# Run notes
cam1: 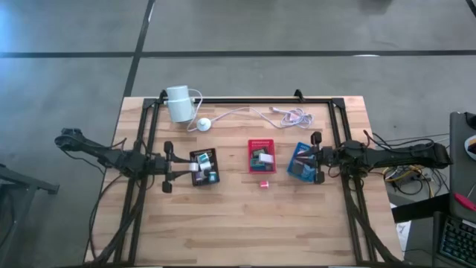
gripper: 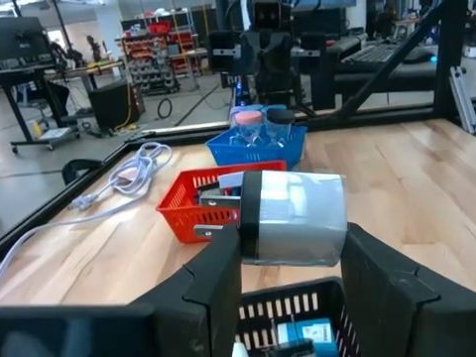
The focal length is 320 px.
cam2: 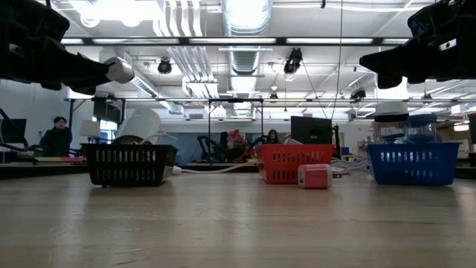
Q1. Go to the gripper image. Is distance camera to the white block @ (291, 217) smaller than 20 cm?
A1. yes

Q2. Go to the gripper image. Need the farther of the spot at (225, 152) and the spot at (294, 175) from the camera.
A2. spot at (225, 152)

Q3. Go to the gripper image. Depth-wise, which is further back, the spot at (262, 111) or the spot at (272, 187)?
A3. spot at (262, 111)

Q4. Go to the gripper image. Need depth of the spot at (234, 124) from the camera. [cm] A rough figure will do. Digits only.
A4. 59

